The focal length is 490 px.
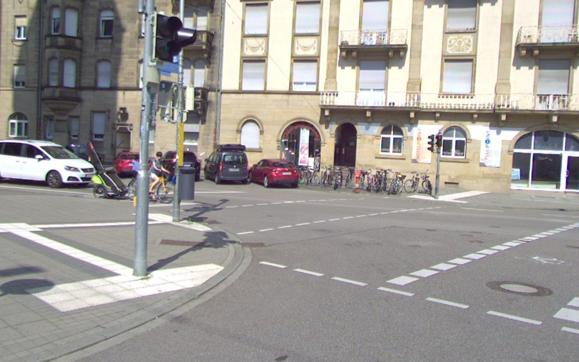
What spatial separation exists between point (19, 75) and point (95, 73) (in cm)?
708

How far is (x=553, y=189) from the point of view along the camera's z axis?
27.8m

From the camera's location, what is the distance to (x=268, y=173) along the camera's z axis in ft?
83.4

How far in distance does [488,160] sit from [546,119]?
147 inches

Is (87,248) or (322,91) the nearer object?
(87,248)

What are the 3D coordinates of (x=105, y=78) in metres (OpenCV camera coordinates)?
(-13.53, -7.26, 35.16)

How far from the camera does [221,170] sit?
84.8 feet

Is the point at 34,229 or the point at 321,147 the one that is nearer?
the point at 34,229

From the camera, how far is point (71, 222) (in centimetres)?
987

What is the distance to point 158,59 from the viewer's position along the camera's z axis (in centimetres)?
584

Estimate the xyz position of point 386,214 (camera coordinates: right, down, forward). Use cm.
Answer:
(295, 97, 1495)

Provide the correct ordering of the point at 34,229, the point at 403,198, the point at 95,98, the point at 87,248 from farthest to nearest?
the point at 95,98 → the point at 403,198 → the point at 34,229 → the point at 87,248

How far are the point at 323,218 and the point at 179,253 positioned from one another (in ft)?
20.5

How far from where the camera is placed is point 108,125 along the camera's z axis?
34.9 meters

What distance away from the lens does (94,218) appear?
35.6ft

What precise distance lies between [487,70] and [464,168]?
5.59 meters

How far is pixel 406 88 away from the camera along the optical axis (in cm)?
2974

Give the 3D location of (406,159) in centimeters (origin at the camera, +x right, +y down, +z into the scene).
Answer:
(704, -128, 2980)

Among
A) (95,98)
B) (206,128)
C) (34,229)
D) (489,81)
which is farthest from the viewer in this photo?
(95,98)

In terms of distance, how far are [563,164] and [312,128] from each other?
51.4 feet

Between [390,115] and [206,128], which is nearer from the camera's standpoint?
[390,115]

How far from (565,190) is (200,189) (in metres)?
20.2

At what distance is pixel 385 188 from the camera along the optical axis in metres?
26.2
